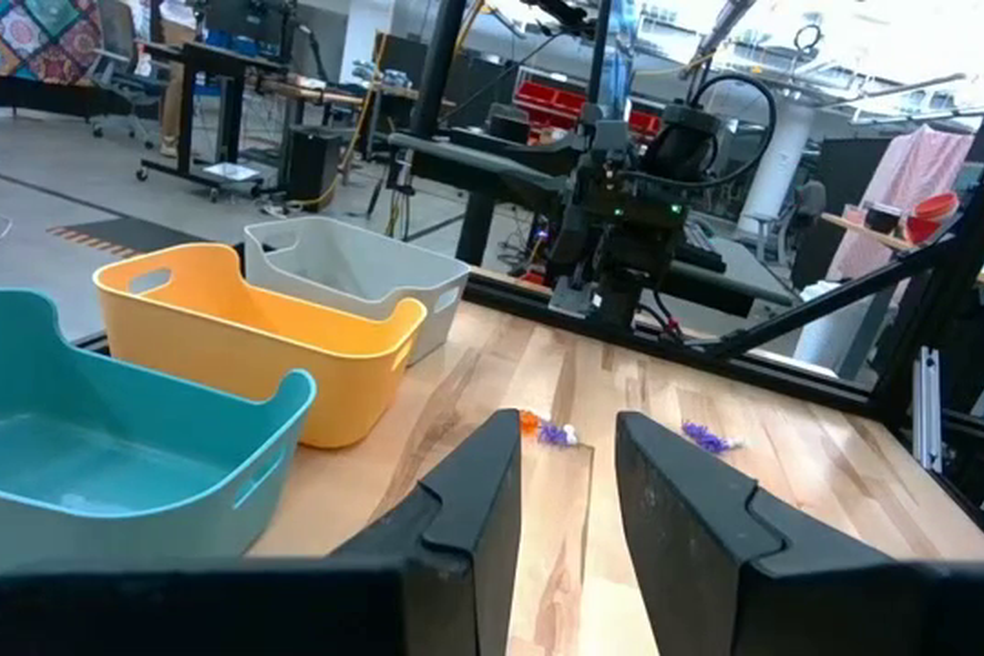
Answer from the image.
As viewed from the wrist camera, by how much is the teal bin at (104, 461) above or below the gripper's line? 125 mm down
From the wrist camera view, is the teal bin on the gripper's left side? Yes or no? Yes
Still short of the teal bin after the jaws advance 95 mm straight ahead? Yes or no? Yes
